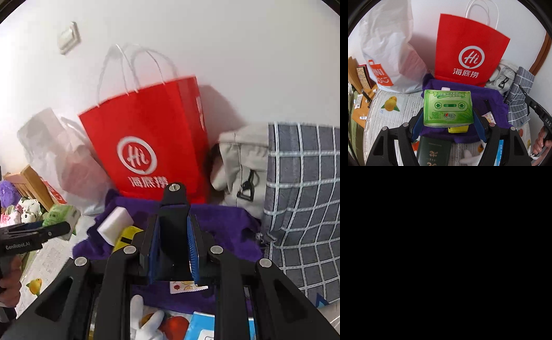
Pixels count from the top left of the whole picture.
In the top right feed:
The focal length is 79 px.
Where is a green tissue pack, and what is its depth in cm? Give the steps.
Location: (447, 106)
Endpoints: (423, 108), (472, 109)
Span in the image = √((472 − 423)² + (109 − 108)²) = 49 px
True span ≈ 6.7 cm
Distance from the camera = focal length × true span ÷ span in the image = 79 × 6.7 ÷ 49 = 10.8 cm
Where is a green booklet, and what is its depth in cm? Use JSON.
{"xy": [433, 150], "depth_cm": 13.7}
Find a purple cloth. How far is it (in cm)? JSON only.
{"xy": [494, 102], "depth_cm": 32.7}
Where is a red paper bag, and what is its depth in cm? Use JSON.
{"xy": [469, 55], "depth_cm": 22.1}
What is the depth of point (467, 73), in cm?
27.8
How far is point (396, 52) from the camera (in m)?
0.129
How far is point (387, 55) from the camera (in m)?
0.122
